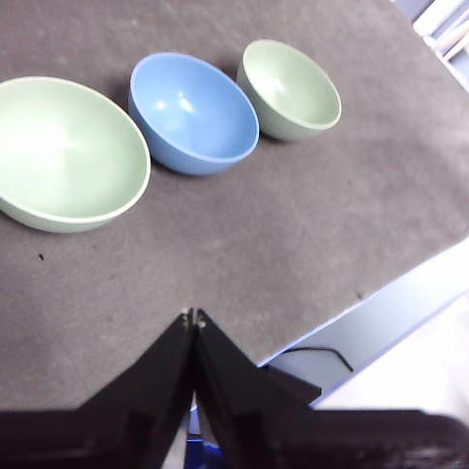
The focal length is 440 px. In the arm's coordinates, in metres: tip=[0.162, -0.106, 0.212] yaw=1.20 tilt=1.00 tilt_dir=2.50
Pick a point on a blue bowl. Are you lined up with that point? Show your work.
Blue bowl: pixel (192, 114)
Going straight down, the gripper lands at: (66, 450)
Offset right in the image ≈ 0.082 m
Offset up in the image ≈ 0.340 m
Image right, in the arm's axes = (cos(yaw), sin(yaw)) = (cos(1.20), sin(1.20)) = (0.362, 0.932)
Image up, in the arm's axes = (-sin(yaw), cos(yaw)) = (-0.932, 0.362)
Move = offset right × image right + offset up × image up = 0.082 × (0.362, 0.932) + 0.340 × (-0.932, 0.362) = (-0.287, 0.200) m
Target = tip + move = (0.162, -0.106) + (-0.287, 0.200) = (-0.125, 0.094) m
Length of the move = √((-0.287)² + 0.200²) = 0.350 m
Lined up (within 0.02 m)? 0.350 ≥ 0.02, so no
